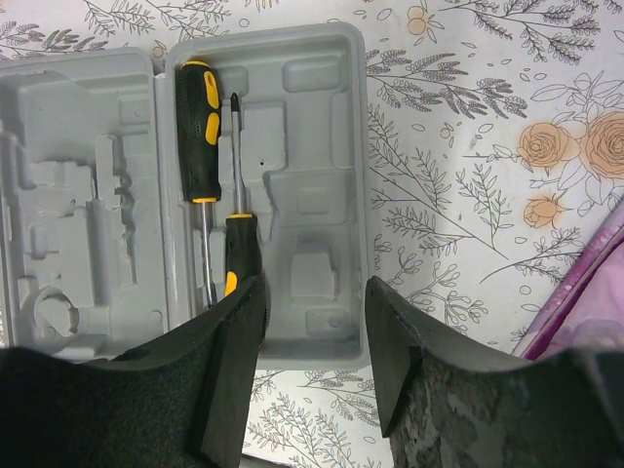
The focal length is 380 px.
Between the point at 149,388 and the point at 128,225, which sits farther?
the point at 128,225

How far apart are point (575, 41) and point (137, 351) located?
271 millimetres

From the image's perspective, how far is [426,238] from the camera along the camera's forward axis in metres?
0.236

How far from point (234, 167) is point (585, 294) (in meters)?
0.214

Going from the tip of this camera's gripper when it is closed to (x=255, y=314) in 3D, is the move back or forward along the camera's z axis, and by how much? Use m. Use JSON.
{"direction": "back", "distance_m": 0.020}

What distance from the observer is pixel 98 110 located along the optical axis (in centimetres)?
25.7

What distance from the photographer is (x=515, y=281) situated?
0.753 feet

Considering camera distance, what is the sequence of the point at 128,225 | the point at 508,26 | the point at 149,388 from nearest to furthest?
the point at 149,388
the point at 508,26
the point at 128,225

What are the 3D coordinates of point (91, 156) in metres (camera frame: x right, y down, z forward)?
(-0.152, -0.056, 0.257)

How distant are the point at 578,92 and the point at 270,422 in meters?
0.281

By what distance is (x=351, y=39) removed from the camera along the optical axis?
0.703 feet

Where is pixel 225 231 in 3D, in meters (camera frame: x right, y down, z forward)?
(-0.056, -0.004, 0.237)

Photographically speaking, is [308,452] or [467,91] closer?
[467,91]

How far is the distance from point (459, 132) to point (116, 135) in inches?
8.76

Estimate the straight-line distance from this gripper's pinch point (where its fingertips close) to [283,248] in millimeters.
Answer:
96

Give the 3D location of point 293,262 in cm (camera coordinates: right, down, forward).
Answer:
(-1.3, 1.5, 23.0)

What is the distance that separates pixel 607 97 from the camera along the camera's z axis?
0.712 feet

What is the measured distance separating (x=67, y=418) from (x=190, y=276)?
8.18 inches

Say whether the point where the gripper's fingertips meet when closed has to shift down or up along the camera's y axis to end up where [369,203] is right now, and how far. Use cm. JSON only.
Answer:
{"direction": "up", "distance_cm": 3.9}

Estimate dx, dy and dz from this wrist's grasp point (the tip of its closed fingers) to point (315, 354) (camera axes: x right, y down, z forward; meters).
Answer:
(0.001, 0.052, 0.083)

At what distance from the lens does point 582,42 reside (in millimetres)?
218

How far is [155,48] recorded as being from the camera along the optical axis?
0.255 m

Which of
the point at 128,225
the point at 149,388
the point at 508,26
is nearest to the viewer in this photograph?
the point at 149,388

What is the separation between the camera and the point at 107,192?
24.6 centimetres

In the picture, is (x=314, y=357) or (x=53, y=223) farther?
(x=53, y=223)

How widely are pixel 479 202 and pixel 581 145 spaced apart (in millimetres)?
66

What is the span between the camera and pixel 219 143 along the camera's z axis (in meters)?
0.233
